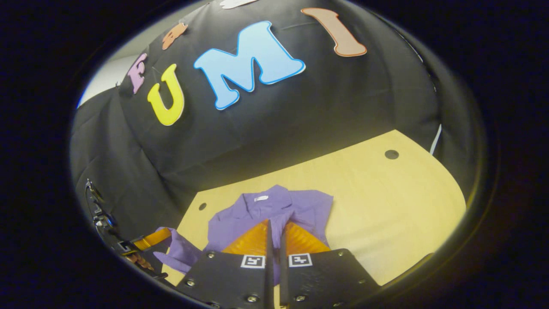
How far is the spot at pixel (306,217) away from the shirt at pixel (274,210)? Roughly 11.5 cm.
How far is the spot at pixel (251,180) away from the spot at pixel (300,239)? Roughly 52.7 cm.
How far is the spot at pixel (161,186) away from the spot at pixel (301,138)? Roughly 104.5 cm.
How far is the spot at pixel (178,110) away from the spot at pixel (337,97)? Roughly 65.2 cm.
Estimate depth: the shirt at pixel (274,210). Depth: 39.1 cm.
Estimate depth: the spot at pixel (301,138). I'd say 48.7 cm.
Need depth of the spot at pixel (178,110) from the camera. 47.8 cm from the camera.
